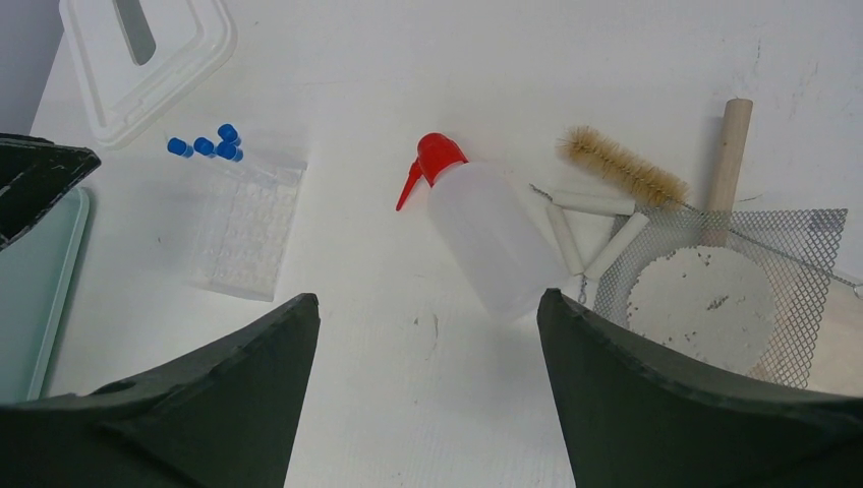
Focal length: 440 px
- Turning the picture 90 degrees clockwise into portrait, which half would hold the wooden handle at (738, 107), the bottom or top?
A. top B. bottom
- B.
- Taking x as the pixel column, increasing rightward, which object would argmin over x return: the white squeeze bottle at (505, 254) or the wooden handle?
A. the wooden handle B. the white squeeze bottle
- B.
